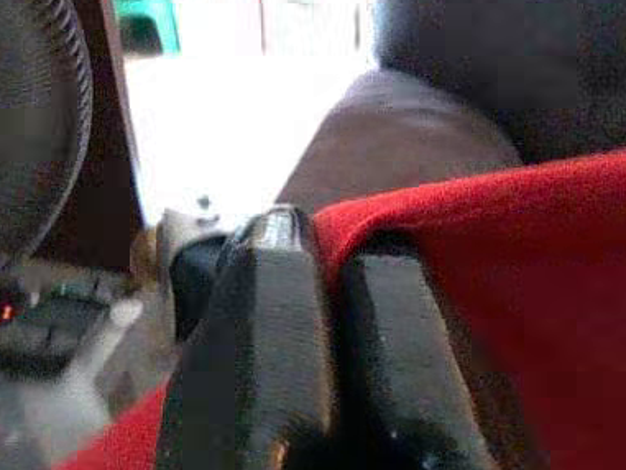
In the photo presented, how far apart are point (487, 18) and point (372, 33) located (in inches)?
6.45

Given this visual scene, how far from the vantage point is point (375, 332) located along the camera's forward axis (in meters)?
0.066

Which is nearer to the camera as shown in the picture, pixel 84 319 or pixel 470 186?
pixel 470 186

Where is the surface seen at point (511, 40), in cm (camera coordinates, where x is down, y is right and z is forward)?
(-25.9, 26.3, 88.7)

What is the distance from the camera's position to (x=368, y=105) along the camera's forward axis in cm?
83.9

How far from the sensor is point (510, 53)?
889 mm

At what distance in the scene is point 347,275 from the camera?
0.075 meters

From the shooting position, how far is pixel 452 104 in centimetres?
88.4

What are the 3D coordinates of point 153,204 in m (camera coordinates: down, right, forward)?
(-0.061, -0.322, 1.334)

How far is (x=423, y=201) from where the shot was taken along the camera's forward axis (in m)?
0.085

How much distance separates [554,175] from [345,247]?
0.092ft

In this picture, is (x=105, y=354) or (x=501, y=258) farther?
(x=105, y=354)

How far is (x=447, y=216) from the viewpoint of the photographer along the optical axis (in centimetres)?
8.4

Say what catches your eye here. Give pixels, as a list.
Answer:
- red fabric (623, 334)

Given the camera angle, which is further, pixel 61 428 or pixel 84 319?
pixel 84 319

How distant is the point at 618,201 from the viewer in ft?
0.284

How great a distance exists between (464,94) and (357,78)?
15.7 cm
